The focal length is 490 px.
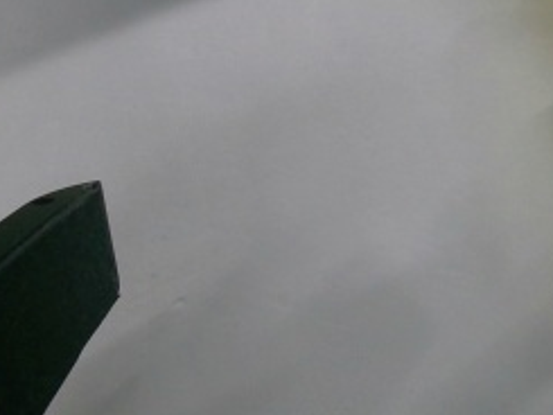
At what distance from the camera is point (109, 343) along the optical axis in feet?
0.386

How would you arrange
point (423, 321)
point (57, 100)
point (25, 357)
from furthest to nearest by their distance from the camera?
point (57, 100) > point (423, 321) > point (25, 357)

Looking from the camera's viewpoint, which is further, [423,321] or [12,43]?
[12,43]

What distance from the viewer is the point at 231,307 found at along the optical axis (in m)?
0.122

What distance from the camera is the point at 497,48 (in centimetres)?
16.9

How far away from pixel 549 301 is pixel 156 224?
0.107m

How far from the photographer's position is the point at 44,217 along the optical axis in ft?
0.257

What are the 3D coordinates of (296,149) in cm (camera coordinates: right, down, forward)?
(0.6, -1.7, 14.6)

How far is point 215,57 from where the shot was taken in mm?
164

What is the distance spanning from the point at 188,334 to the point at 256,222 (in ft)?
0.114

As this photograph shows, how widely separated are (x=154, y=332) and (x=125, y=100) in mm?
75

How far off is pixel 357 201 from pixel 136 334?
0.068 m

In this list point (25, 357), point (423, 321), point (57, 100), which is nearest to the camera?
point (25, 357)

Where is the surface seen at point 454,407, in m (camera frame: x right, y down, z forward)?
(0.042, 0.047, 0.111)

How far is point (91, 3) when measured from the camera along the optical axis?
0.177m

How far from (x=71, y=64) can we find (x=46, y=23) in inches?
0.88

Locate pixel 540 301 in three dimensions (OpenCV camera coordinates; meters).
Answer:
(0.070, 0.025, 0.124)

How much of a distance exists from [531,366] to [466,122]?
7.6cm

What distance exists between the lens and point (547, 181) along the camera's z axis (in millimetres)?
143

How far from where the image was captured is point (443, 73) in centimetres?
16.3

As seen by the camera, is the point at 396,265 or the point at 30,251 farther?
the point at 396,265

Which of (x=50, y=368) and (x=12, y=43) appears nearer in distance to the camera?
(x=50, y=368)

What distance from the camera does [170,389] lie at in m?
0.113
